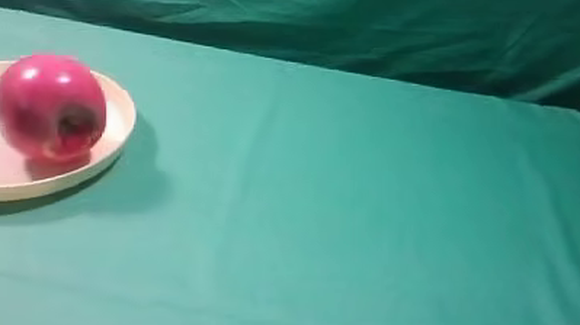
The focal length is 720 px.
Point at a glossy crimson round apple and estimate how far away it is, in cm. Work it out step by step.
Pixel: (48, 96)
Opposite edges: (49, 54), (49, 161)
Apparent size = 161 - 54 = 107 px
Actual size ≈ 7.7 cm
Distance = focal length * actual size / apparent size = 720 * 7.7 / 107 = 51.8 cm
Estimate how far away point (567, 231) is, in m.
0.578
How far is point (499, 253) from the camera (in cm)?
54.7
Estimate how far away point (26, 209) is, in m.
0.521
